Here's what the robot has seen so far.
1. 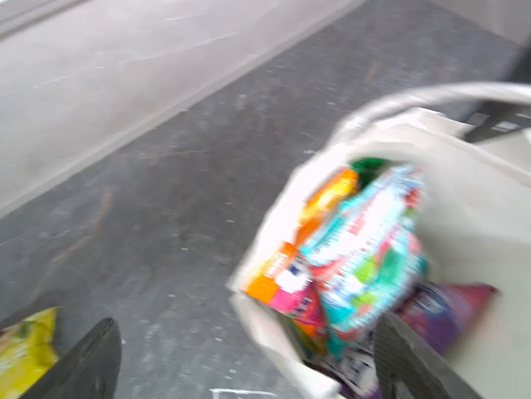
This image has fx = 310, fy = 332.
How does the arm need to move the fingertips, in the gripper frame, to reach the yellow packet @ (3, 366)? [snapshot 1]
left: 25.3 centimeters, down: 23.4 centimeters and forward: 13.3 centimeters

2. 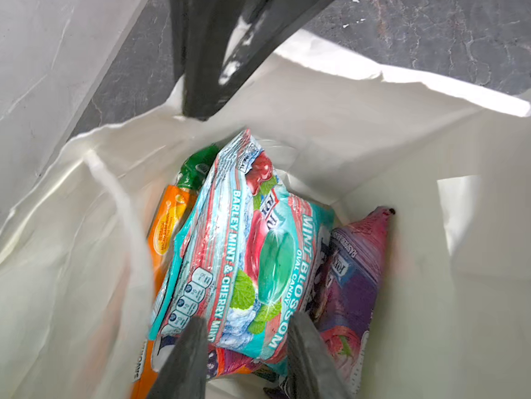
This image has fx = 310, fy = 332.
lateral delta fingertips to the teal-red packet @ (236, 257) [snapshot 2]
left: 0.7 centimeters

